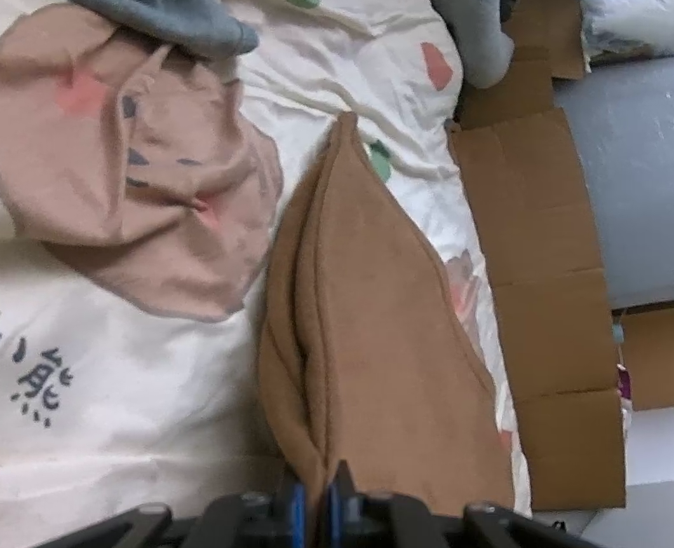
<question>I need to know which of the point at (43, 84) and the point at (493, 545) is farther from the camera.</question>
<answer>point at (43, 84)</answer>
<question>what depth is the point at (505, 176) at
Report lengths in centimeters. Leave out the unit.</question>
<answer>77.8</answer>
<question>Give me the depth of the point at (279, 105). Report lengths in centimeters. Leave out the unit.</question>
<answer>29.2</answer>
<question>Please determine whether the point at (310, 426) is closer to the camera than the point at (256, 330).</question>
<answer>Yep</answer>
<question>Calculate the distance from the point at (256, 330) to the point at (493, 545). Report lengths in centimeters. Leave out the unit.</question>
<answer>16.6</answer>
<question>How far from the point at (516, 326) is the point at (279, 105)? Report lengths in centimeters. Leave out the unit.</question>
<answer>62.0</answer>
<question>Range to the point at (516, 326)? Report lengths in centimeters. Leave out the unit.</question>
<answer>76.9</answer>
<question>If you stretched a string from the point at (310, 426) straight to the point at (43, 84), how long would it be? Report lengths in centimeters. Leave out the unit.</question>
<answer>15.8</answer>
